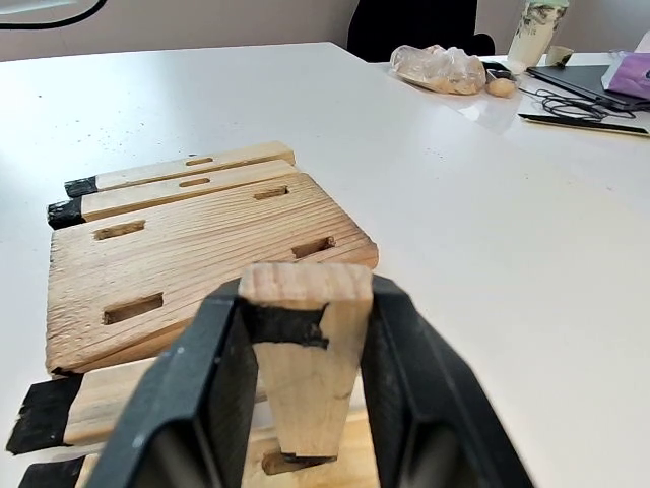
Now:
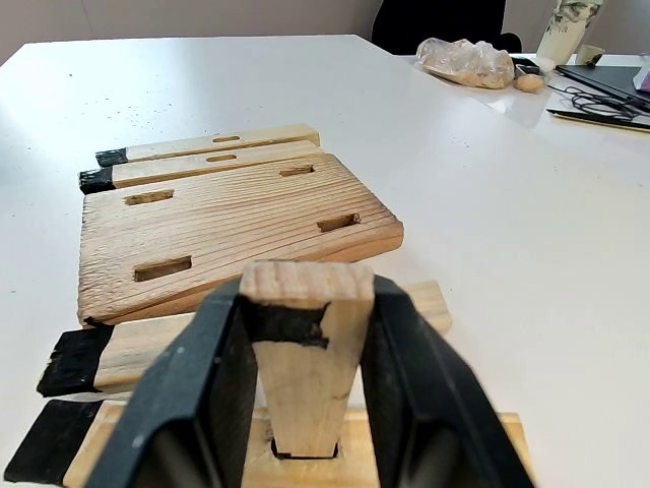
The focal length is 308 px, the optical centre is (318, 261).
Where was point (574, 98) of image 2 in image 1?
[544, 100]
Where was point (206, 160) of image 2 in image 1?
[179, 185]
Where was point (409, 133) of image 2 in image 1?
[384, 145]
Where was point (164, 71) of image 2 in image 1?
[136, 89]
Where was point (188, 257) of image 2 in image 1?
[159, 294]
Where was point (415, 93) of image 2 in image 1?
[390, 102]
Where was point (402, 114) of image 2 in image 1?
[377, 125]
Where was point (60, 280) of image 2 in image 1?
[30, 322]
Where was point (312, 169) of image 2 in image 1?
[286, 190]
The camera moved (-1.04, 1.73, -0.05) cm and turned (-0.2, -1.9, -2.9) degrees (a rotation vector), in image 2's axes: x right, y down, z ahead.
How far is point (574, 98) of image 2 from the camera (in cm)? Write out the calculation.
In image 1: (544, 100)
Lens distortion: small
Corrected for the turn = (544, 100) rotated by (0.2, 1.9, 2.9) degrees = (569, 107)
Disparity in y = 107 - 98 = 9 px, too small to triangulate
Depth ≈ 50.9 cm
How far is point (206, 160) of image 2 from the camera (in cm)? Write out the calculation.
In image 1: (179, 185)
Lens distortion: small
Corrected for the turn = (179, 185) rotated by (0.2, 1.9, 2.9) degrees = (195, 178)
Disparity in y = 178 - 160 = 18 px
Pixels from centre = 178 - 261 = -83 px
Depth = (focal length * move down - pixels from centre * move ahead) / disparity = (308 * 1.73 - (-83) * (-0.05)) / 18 = (532.84 - 4.15) / 18 = 528.69 / 18 = 29.4 cm
